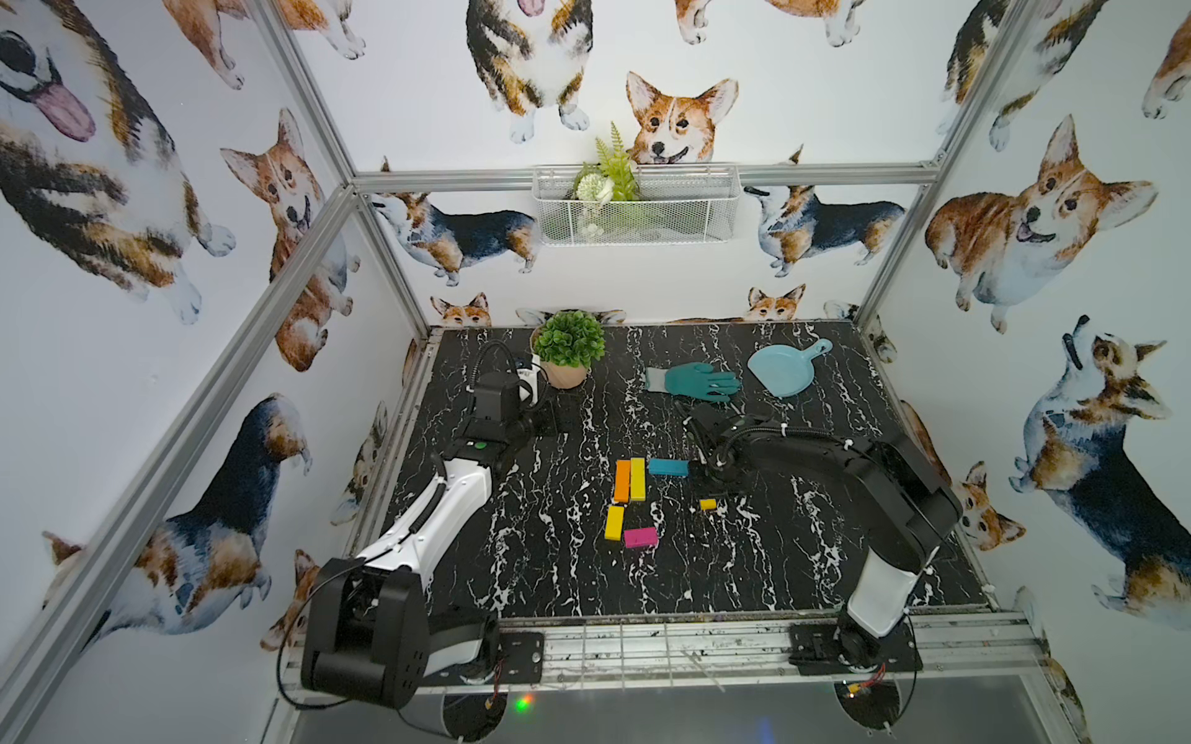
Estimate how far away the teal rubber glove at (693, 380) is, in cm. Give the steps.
Endpoints: (645, 377), (741, 384)
Physical size: about 22.9 cm
Size in the image = sqrt((741 - 645)^2 + (384 - 377)^2) = 96 px
Focal length: about 460 px
Distance = focal length * physical size / size in the image = 460 * 22.9 / 96 = 109.7 cm
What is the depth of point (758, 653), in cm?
76.9
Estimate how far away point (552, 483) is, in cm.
95.5
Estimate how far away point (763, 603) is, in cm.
80.9
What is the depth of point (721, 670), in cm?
74.6
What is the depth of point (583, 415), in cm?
106.0
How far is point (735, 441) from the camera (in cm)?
67.6
